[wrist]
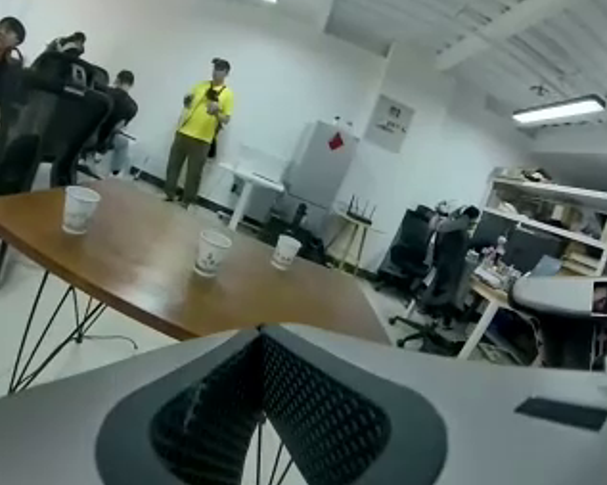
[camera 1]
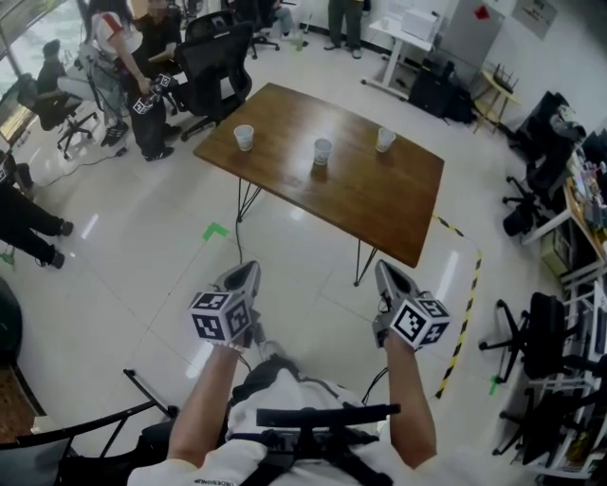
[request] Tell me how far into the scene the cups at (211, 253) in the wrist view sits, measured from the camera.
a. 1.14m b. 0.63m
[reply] b
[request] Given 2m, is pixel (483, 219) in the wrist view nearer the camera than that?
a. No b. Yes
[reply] a
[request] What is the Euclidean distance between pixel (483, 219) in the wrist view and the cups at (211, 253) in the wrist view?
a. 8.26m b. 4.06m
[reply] b
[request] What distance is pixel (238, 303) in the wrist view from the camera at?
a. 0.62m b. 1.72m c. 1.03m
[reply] a
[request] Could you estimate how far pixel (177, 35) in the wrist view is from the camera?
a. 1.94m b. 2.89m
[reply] b
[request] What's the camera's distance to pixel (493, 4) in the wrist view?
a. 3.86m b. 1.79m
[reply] b
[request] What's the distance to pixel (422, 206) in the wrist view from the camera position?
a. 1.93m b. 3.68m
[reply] b
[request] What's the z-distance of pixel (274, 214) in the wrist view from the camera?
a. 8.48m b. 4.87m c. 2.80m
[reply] c
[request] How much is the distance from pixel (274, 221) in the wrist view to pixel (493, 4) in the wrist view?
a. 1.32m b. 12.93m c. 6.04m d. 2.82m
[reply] d
